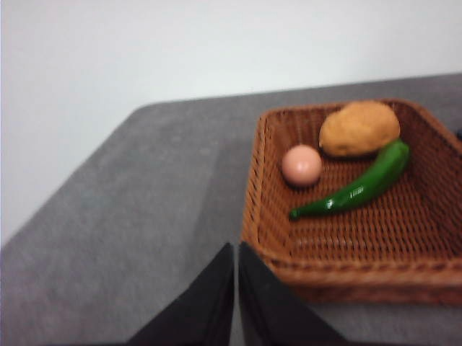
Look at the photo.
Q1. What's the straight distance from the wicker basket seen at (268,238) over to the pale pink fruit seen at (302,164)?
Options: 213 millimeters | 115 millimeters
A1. 115 millimeters

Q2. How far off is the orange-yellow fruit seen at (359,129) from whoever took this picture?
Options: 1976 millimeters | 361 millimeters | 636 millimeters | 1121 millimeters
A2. 361 millimeters

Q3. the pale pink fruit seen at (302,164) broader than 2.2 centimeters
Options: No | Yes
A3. Yes

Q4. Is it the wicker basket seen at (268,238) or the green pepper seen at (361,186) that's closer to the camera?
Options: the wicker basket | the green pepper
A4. the wicker basket

